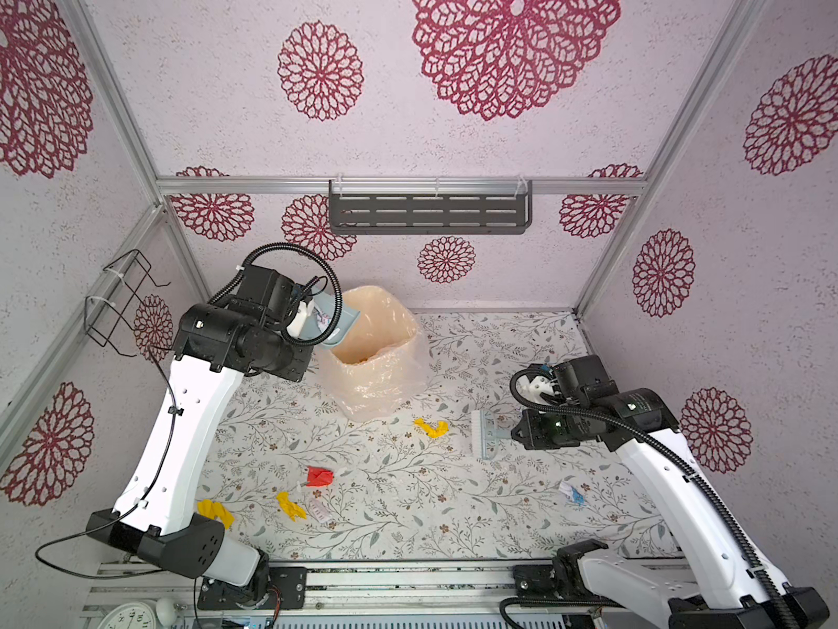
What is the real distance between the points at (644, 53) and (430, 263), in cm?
62.8
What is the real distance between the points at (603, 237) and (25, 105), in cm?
127.1
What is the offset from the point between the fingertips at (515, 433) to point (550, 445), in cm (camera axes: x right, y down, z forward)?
2.2, -0.3, -10.2
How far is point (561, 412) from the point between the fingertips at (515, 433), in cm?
14.7
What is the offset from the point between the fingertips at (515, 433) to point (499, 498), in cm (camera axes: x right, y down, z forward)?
0.8, 17.4, 12.7
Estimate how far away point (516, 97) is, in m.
0.817
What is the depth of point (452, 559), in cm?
80.0
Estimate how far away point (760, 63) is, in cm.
69.0
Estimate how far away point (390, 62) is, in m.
0.763
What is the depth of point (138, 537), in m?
0.445
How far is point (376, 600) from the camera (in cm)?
74.9
